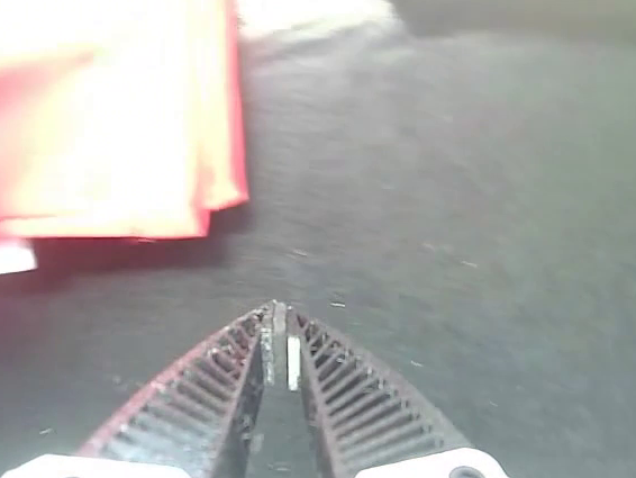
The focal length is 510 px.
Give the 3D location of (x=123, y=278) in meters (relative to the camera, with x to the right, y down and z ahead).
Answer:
(-0.070, 0.014, 0.182)

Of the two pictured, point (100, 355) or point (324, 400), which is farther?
point (100, 355)

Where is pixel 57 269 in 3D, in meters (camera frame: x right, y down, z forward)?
(-0.093, 0.011, 0.182)

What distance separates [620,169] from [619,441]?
0.336 feet

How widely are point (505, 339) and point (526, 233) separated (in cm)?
3.9

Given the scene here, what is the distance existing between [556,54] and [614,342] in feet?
0.34

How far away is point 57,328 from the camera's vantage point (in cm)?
18.6

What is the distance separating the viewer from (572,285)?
18.1 centimetres

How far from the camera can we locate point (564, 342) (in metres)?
0.18

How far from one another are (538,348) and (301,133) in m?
0.12

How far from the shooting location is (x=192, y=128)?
0.16 meters

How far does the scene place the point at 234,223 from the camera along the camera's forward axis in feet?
0.59

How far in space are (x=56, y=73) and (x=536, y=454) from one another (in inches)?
8.33

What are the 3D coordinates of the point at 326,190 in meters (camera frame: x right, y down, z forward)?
(0.003, -0.017, 0.177)

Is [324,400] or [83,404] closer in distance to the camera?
[324,400]

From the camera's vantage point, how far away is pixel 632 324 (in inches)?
7.22

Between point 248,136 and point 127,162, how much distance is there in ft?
0.13

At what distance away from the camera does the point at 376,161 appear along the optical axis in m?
0.17

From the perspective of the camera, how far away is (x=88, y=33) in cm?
15.6

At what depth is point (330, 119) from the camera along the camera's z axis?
0.17 m
